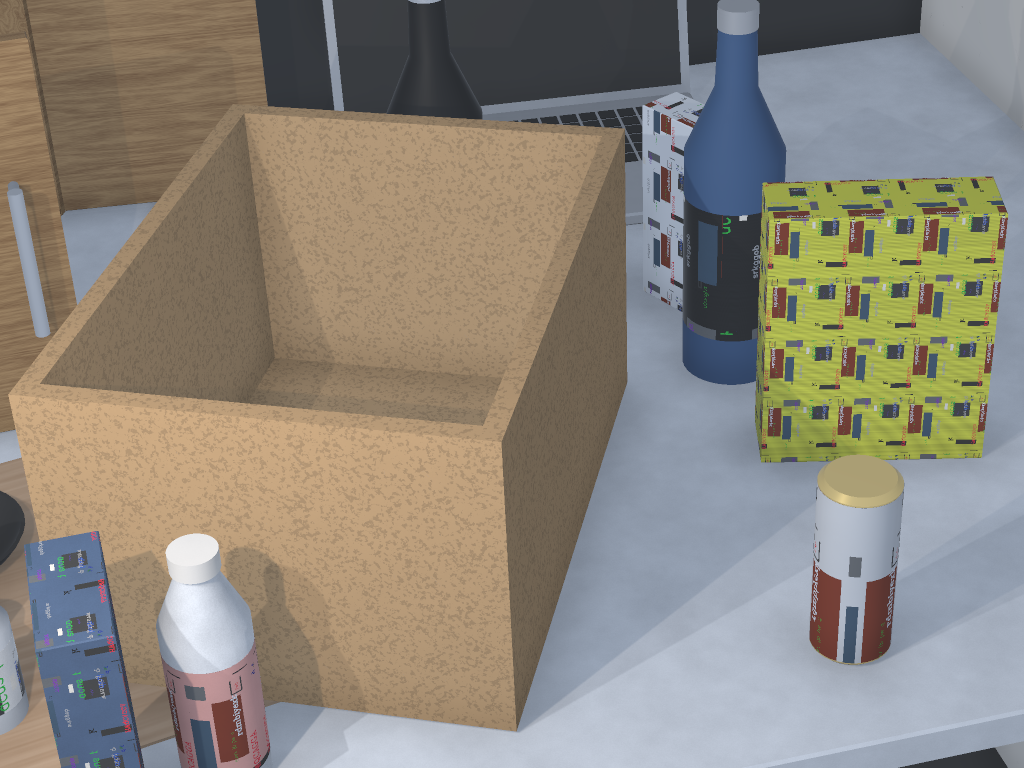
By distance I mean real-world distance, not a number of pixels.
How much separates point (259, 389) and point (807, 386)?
0.434 metres

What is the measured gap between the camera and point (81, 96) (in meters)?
1.784

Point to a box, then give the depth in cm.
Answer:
[877, 317], 140.0 cm

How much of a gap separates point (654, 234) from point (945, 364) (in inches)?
12.30

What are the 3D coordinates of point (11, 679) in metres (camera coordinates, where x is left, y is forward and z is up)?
(0.313, 1.247, -0.185)

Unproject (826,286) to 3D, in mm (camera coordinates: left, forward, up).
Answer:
(-219, 1387, 68)

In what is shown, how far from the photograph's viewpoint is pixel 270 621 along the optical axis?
4.054 ft

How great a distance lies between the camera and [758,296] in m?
1.521

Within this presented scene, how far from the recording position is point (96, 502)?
121.3 centimetres

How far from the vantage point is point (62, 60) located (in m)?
1.763

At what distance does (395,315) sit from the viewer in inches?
61.49

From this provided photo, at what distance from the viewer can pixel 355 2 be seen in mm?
1899

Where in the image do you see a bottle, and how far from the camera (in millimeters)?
(210, 662), 1144 millimeters

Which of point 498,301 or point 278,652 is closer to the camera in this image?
point 278,652

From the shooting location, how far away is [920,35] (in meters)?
2.100

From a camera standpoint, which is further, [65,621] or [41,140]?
[41,140]

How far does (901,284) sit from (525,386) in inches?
13.59

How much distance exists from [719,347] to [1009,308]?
0.268 metres

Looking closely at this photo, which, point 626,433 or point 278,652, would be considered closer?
point 278,652
